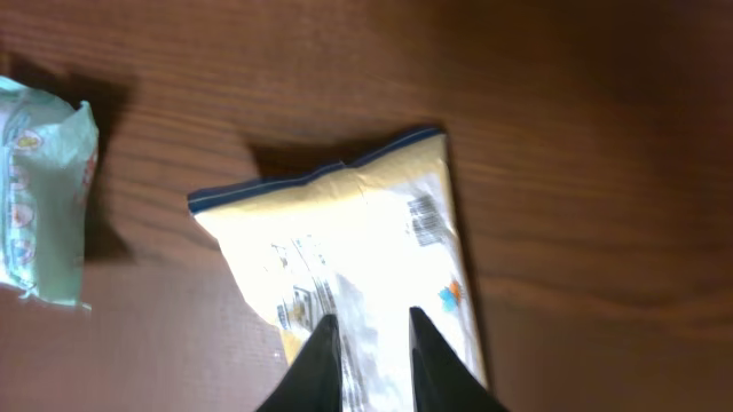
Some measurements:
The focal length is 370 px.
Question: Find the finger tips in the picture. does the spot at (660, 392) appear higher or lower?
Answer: Lower.

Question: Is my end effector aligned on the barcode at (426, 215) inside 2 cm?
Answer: No.

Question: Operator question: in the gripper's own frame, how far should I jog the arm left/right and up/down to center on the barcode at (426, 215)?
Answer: Right by 3.6 cm; down by 2.5 cm.

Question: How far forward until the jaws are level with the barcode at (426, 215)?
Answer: 12.3 cm.

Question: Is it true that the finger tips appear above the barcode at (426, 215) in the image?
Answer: No.

